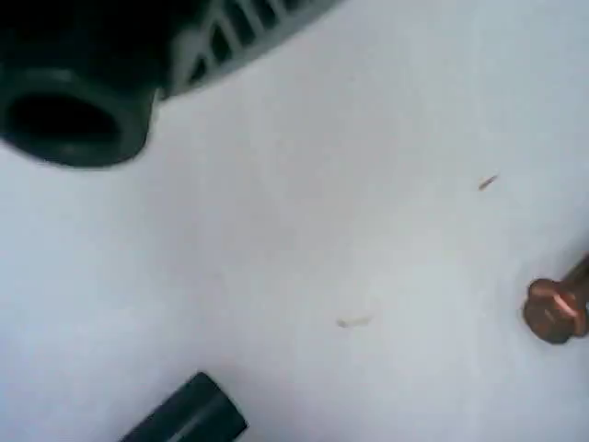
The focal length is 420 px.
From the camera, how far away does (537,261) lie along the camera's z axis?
20.6cm

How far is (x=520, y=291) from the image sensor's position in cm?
20.6

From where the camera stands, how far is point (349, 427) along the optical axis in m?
0.220

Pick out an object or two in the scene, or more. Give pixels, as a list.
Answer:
- black sleeve (69,114)
